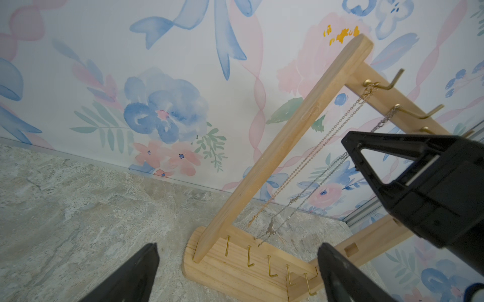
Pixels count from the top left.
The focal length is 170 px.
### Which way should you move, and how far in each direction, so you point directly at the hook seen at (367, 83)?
You'd go 11.8 cm to the right and 7.2 cm up.

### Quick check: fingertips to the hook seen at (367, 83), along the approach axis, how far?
10.3 cm from the fingertips.

